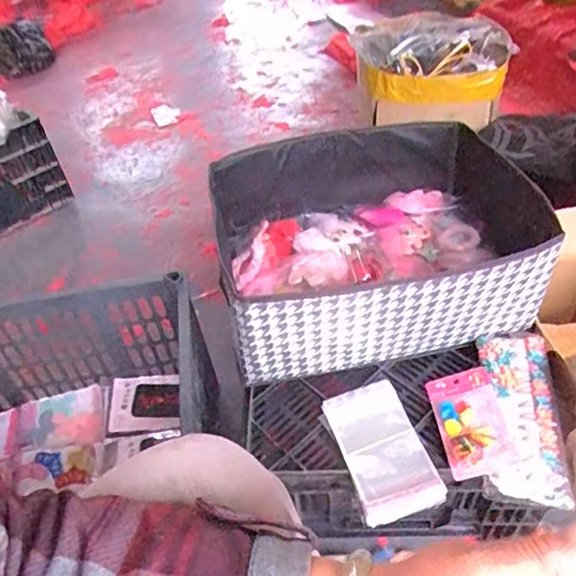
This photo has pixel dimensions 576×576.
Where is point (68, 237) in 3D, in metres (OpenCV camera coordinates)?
(-0.547, -0.125, 1.388)

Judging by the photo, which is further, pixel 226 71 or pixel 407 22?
pixel 226 71

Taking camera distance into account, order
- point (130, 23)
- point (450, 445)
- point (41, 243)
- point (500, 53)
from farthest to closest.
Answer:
point (130, 23) > point (41, 243) > point (500, 53) > point (450, 445)

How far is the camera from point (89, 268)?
1327mm

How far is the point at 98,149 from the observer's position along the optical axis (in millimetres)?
1618

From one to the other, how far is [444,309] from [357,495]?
0.808ft

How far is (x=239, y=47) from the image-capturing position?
193.9 centimetres

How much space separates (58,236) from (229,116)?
62.0 cm

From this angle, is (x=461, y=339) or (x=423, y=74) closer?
(x=461, y=339)

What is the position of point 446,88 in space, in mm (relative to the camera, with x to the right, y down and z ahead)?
(338, -425, 1182)

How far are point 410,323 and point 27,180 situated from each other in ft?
3.63

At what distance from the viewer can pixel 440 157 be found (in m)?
0.89

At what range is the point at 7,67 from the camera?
6.801ft

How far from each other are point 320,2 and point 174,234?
1415 mm

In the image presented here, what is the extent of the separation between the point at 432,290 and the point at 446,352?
173 millimetres

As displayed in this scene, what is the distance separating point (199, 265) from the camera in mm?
1208

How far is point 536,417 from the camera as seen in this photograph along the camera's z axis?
672 mm

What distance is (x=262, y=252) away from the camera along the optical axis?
82.0 centimetres

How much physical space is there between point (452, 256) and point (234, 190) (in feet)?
1.12

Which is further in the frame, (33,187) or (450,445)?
(33,187)

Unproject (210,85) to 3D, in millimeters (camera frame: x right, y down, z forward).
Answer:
(-255, -666, 1831)

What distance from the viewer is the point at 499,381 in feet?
2.31

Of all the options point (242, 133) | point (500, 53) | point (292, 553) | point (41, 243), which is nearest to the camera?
point (292, 553)
